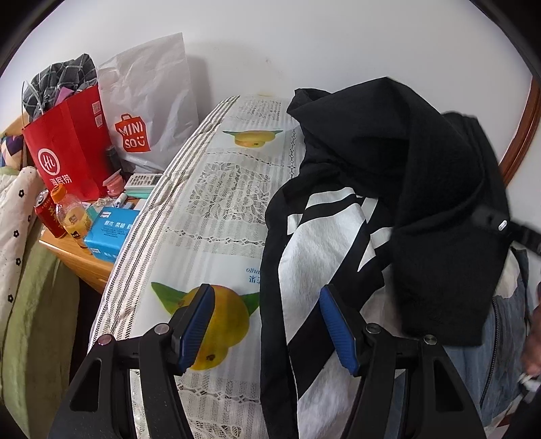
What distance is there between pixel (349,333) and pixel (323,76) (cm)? 47.9 cm
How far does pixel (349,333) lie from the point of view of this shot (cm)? 7.2 cm
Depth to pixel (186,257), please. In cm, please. 15.3 cm
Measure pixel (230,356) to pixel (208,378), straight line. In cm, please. 2.1 cm
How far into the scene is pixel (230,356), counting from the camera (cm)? 11.7 cm
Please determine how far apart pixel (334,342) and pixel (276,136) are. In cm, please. 26.3 cm
